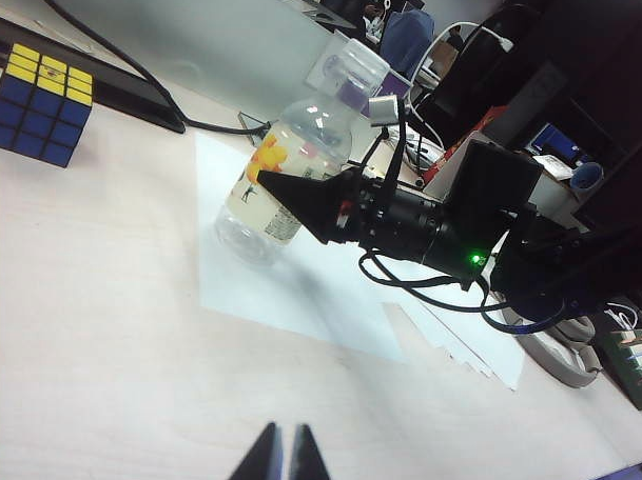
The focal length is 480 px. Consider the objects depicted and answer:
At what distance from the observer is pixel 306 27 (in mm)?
678

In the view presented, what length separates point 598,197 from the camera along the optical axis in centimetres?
117.5

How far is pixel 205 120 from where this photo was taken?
62.7cm

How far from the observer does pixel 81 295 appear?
0.299m

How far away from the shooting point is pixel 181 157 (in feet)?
1.677

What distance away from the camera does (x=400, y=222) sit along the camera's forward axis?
0.380 metres

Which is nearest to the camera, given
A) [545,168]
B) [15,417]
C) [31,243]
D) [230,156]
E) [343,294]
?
[15,417]

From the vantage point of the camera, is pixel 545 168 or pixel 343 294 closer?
pixel 343 294

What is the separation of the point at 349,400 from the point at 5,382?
225 mm

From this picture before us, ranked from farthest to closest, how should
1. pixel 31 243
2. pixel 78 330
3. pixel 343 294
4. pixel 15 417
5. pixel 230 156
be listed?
pixel 230 156, pixel 343 294, pixel 31 243, pixel 78 330, pixel 15 417

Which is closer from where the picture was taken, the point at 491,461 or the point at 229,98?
the point at 491,461

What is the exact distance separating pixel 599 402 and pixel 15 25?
0.864 meters

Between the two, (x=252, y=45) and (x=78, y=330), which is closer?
(x=78, y=330)

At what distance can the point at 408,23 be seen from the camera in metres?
3.436

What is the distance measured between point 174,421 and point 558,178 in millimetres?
1277

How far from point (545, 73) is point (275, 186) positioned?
91.0cm

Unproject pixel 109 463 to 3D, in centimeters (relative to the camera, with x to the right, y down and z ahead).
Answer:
(-10.1, 10.7, 23.2)

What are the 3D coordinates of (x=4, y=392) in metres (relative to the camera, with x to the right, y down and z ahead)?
(-0.149, 0.072, 0.230)

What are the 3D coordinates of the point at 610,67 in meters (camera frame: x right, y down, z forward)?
(0.721, -0.429, 1.175)

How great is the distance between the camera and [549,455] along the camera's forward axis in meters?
0.480

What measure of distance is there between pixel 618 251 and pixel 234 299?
0.281m

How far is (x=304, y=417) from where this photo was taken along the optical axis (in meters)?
0.328

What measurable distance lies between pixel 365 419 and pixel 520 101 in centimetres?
94.2
